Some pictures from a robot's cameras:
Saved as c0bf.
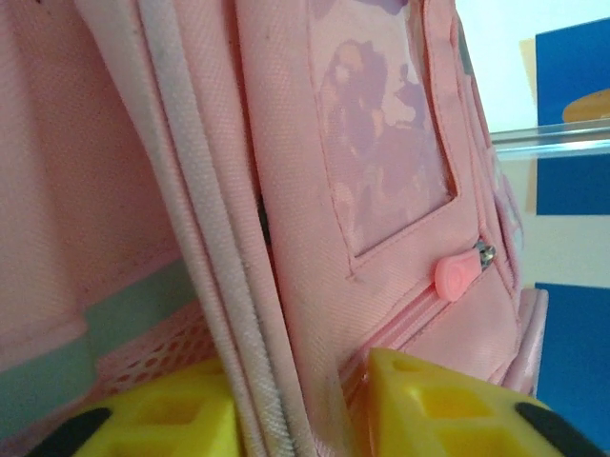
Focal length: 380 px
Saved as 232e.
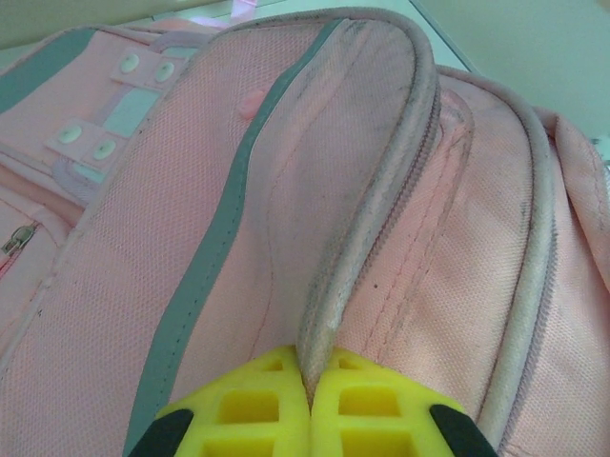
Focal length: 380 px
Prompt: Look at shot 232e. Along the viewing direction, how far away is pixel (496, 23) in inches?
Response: 20.7 in

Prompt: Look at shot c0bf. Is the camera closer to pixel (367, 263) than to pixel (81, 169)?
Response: No

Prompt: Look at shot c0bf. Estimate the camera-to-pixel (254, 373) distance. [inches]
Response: 2.5 in

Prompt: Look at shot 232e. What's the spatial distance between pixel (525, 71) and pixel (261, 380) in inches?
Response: 23.8 in

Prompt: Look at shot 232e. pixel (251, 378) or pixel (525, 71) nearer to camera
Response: Pixel (251, 378)

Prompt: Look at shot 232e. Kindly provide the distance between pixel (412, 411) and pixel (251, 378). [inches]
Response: 1.2 in

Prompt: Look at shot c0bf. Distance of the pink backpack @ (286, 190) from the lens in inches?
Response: 2.9 in

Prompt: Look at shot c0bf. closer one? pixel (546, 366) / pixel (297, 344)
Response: Pixel (297, 344)

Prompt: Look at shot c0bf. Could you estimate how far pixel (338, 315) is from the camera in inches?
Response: 3.4 in

